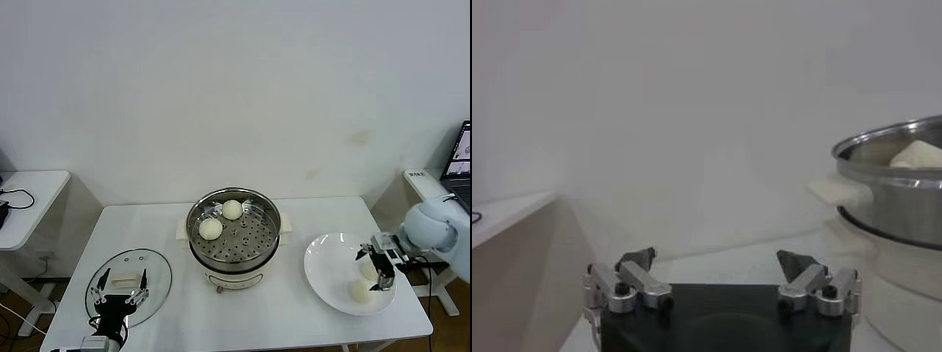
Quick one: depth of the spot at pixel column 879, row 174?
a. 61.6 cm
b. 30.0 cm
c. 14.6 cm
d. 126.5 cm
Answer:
b. 30.0 cm
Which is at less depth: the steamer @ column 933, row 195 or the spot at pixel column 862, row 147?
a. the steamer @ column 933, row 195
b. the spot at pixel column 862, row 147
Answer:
a. the steamer @ column 933, row 195
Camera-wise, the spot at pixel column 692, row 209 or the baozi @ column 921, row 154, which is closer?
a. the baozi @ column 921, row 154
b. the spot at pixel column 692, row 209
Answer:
a. the baozi @ column 921, row 154
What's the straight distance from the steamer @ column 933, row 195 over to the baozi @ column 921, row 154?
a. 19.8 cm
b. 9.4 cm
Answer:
a. 19.8 cm
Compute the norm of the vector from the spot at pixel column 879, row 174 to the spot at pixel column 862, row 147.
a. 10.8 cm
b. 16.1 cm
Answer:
b. 16.1 cm
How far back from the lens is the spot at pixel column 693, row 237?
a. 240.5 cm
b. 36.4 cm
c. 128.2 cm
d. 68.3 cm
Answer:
d. 68.3 cm
